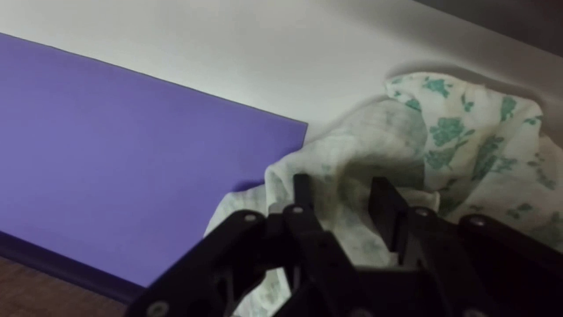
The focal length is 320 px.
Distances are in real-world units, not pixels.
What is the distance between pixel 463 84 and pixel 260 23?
117 millimetres

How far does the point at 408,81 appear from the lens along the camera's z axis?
0.546ft

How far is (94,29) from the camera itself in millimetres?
200

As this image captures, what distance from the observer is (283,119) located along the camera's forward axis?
0.205 metres

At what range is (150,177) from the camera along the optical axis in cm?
21.6

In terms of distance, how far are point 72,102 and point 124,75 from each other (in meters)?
0.040

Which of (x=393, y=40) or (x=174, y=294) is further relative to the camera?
(x=393, y=40)

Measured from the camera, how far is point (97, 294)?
0.716 ft

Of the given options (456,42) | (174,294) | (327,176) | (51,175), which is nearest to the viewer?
(174,294)

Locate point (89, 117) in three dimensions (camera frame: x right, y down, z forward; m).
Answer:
(-0.126, -0.028, 0.211)

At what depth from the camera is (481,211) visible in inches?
6.28

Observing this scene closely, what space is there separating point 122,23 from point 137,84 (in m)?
0.037

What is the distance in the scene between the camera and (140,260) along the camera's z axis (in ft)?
0.744

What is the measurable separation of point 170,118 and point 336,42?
0.115 meters

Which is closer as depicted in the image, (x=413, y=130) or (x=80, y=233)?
(x=413, y=130)

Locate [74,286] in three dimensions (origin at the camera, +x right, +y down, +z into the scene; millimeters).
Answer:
(-140, 85, 217)

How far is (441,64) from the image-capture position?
192 mm

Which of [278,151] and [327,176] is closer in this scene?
[327,176]

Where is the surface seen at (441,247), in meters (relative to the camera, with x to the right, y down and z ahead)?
(0.048, 0.026, 0.097)

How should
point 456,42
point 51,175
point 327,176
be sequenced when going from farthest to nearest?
point 51,175
point 456,42
point 327,176

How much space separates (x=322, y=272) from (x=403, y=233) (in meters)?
0.062

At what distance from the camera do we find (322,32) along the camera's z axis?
7.60 inches

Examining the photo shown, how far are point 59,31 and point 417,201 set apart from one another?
233 mm
